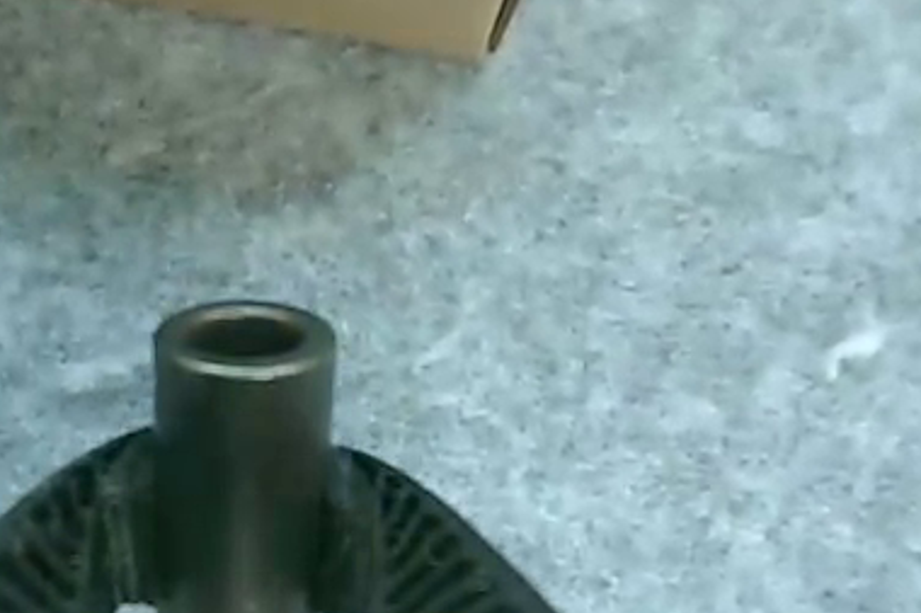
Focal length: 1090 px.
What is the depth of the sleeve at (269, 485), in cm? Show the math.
True size ~ 2.0 cm
Edges: (153, 485), (338, 485)
Size in the image = 338 - 153 = 185 px
Depth = focal length * true size / size in the image = 1090 * 2.0 / 185 = 11.8 cm
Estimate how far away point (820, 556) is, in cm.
15.7
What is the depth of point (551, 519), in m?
0.160
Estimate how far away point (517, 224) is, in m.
0.166
